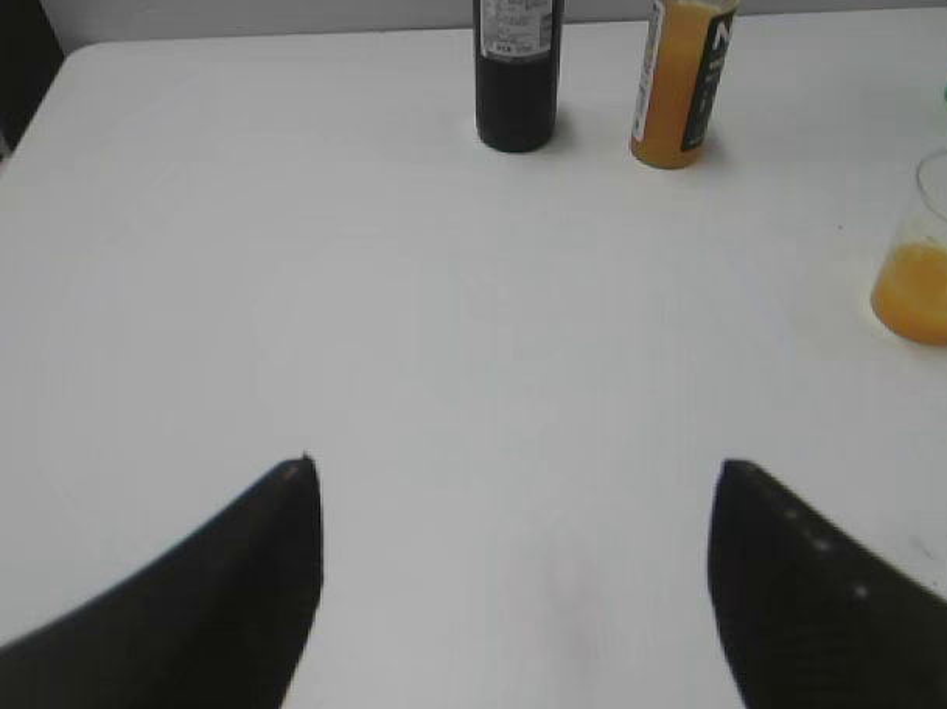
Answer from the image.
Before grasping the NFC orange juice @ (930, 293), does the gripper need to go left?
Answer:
No.
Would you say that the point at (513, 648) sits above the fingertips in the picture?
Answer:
No.
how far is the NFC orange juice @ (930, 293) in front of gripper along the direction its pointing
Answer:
0.287 metres.
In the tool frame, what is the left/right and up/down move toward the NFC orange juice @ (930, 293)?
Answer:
Right 0.223 metres; down 0.060 metres.
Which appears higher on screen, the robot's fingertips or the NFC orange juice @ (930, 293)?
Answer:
The NFC orange juice @ (930, 293).
